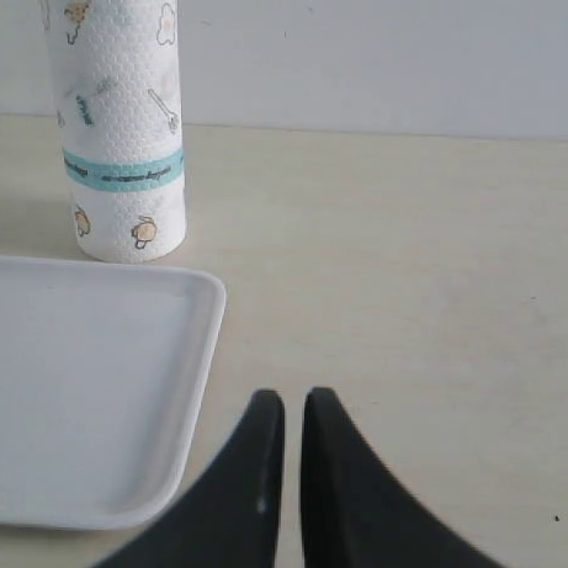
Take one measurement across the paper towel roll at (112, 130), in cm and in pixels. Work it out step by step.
True size: about 7.8 cm
Edges: (61, 133), (181, 127)
Apparent size = sqrt((181 - 61)^2 + (133 - 127)^2) = 120 px
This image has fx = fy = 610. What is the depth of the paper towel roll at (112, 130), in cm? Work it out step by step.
Distance from the camera = focal length * true size / apparent size = 610 * 7.8 / 120 = 39.6 cm
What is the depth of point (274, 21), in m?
0.600
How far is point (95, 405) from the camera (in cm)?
33.6
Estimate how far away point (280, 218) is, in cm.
51.2
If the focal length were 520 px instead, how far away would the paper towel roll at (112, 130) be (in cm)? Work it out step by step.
Distance from the camera = focal length * true size / apparent size = 520 * 7.8 / 120 = 33.8 cm
